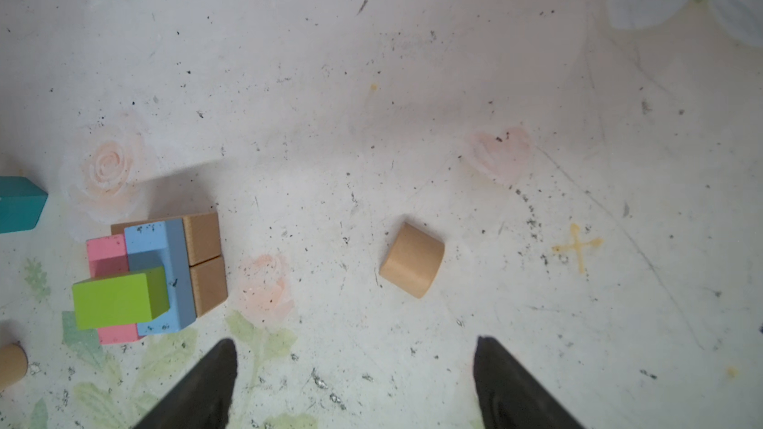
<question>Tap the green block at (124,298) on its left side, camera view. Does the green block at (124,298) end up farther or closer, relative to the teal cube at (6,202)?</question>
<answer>farther</answer>
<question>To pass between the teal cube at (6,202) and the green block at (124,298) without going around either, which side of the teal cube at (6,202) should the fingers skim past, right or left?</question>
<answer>right</answer>
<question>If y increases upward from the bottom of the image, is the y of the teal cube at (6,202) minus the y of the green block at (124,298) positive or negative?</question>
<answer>positive</answer>
